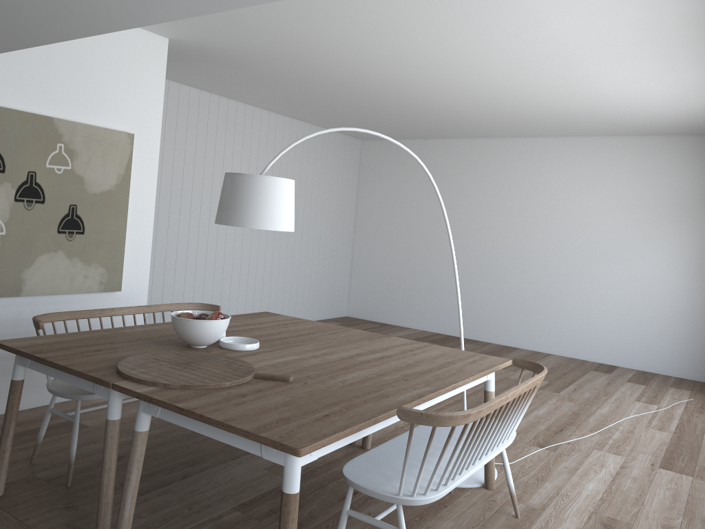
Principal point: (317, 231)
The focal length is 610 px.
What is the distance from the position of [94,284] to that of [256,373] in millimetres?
2320

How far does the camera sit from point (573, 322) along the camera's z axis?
307 inches

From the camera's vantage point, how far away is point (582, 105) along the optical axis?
613 cm

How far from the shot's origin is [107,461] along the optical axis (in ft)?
8.15

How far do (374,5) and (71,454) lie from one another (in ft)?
10.2

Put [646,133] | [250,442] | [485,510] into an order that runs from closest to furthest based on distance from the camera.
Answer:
[250,442] < [485,510] < [646,133]

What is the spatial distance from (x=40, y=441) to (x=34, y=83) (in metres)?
2.30

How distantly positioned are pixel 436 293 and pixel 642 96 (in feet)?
13.6

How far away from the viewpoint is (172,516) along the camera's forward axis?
2.89m

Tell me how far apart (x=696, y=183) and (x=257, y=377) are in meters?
6.55

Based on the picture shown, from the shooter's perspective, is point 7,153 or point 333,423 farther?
point 7,153

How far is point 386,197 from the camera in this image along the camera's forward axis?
9.45 meters

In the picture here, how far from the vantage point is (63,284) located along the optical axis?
4.30 meters

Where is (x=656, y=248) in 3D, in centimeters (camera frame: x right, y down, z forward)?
(407, 20, 729)

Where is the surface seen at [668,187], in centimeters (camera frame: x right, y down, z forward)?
(418, -53, 725)

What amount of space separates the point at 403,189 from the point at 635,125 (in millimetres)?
3354

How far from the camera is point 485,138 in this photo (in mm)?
8567

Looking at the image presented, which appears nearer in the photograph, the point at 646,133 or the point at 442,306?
the point at 646,133

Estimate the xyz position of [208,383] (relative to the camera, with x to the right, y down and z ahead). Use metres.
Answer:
(-0.43, 0.61, 2.44)

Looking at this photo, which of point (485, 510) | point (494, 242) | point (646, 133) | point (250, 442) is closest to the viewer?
point (250, 442)

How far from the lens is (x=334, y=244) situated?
933 cm

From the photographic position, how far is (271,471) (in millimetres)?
3502

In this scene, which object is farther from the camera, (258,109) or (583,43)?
(258,109)
